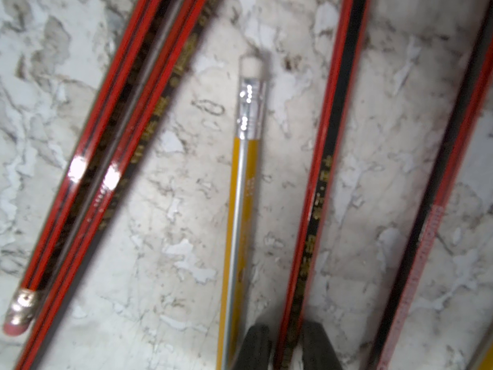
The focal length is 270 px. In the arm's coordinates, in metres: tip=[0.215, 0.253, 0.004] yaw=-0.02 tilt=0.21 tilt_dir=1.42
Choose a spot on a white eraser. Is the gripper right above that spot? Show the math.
White eraser: at (250, 64)
Spot straight below the gripper: (280, 342)
Gap right in the image ≈ -0.009 m
Gap up in the image ≈ 0.084 m
Image right, in the arm's axes = (cos(yaw), sin(yaw)) = (cos(-0.02), sin(-0.02)) = (1.000, -0.020)
Image up, in the arm's axes = (-sin(yaw), cos(yaw)) = (0.020, 1.000)
Move = gap right × image right + gap up × image up = -0.009 × (1.000, -0.020) + 0.084 × (0.020, 1.000) = (-0.007, 0.084) m
Target = tip + move = (0.215, 0.253) + (-0.007, 0.084) = (0.208, 0.337) m
Distance to move = √((-0.007)² + 0.084²) = 0.084 m
Lined up (within 0.02 m)? 0.084 ≥ 0.02, so no
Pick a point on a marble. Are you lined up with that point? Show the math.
Marble: at (6, 22)
Spot straight below the gripper: (280, 342)
Gap right in the image ≈ -0.074 m
Gap up in the image ≈ 0.094 m
Image right, in the arm's axes = (cos(yaw), sin(yaw)) = (cos(-0.02), sin(-0.02)) = (1.000, -0.020)
Image up, in the arm's axes = (-sin(yaw), cos(yaw)) = (0.020, 1.000)
Move = gap right × image right + gap up × image up = -0.074 × (1.000, -0.020) + 0.094 × (0.020, 1.000) = (-0.072, 0.095) m
Target = tip + move = (0.215, 0.253) + (-0.072, 0.095) = (0.143, 0.348) m
Distance to move = √((-0.072)² + 0.095²) = 0.119 m
Lined up (within 0.02 m)? 0.119 ≥ 0.02, so no
